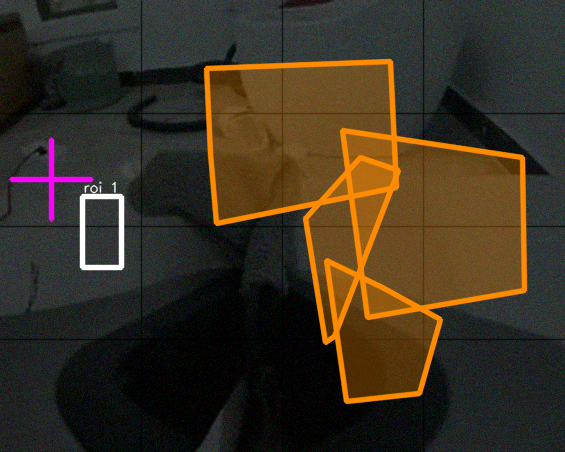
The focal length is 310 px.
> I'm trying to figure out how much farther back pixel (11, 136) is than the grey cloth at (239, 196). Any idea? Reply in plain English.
The extra depth of pixel (11, 136) over the grey cloth at (239, 196) is 102.9 centimeters.
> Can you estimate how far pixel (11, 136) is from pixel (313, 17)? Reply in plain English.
The straight-line distance between pixel (313, 17) and pixel (11, 136) is 146.9 centimeters.
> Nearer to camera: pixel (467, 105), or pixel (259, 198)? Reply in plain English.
Between pixel (259, 198) and pixel (467, 105), the nearer to the camera turns out to be pixel (259, 198).
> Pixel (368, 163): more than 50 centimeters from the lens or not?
yes
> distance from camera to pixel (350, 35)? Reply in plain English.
The z-distance from the camera to pixel (350, 35) is 63.7 centimeters.
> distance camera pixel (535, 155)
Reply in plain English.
The range from the camera to pixel (535, 155) is 71.1 centimeters.
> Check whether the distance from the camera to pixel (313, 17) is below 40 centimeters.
no
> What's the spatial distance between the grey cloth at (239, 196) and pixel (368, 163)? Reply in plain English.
The direct distance between the grey cloth at (239, 196) and pixel (368, 163) works out to 87.3 centimeters.
